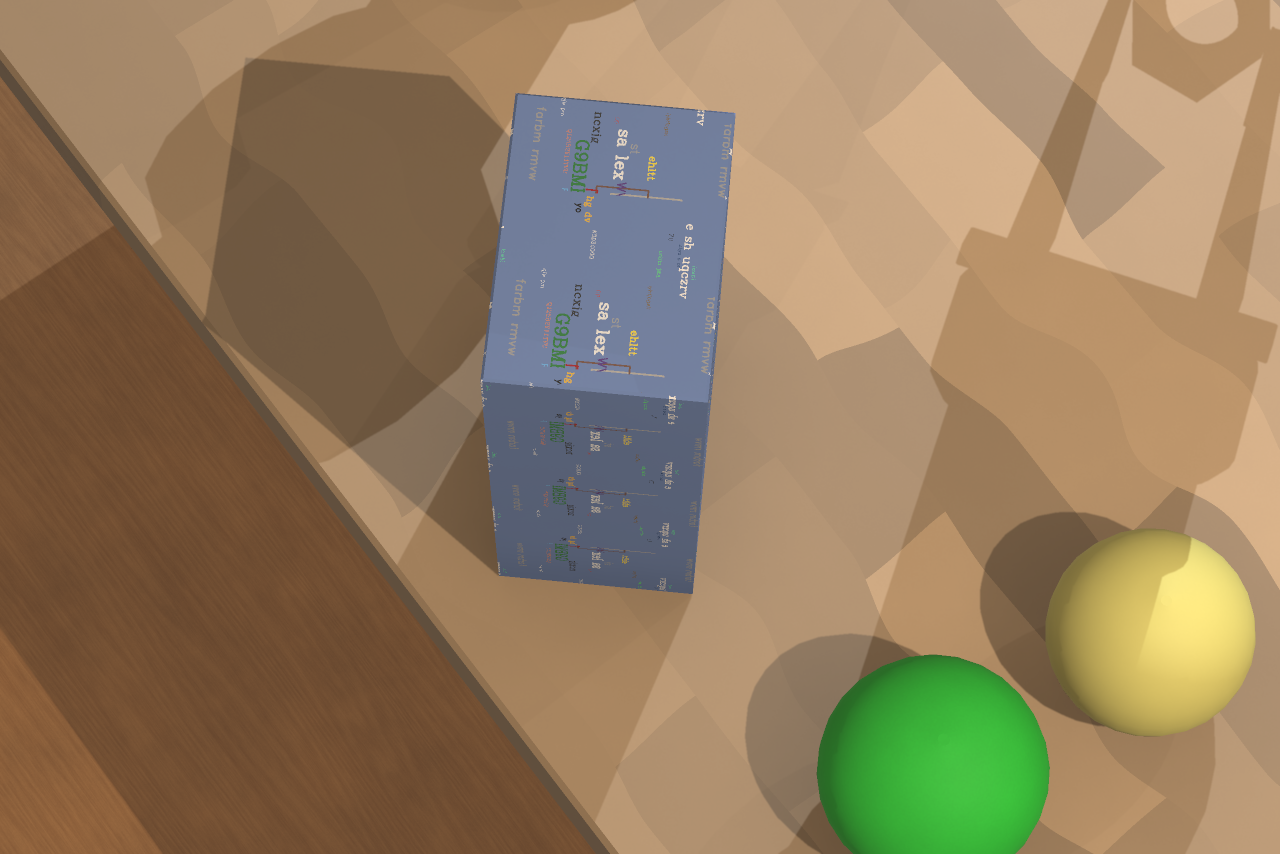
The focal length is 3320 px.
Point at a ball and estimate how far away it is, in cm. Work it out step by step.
Pixel: (933, 761)
Edge pixels: (818, 754), (1047, 754)
Size in pixels = 1047 - 818 = 229 px
True size ≈ 7.1 cm
Distance = focal length * true size / size in pixels = 3320 * 7.1 / 229 = 102.9 cm
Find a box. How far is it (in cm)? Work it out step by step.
Pixel: (604, 339)
Edge pixels: (486, 331), (715, 353)
Size in pixels = sqrt((715 - 486)^2 + (353 - 331)^2) = 230 px
True size ≈ 6.5 cm
Distance = focal length * true size / size in pixels = 3320 * 6.5 / 230 = 93.8 cm
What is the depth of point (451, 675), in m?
1.74
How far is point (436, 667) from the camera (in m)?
1.74
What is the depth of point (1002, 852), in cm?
102.5
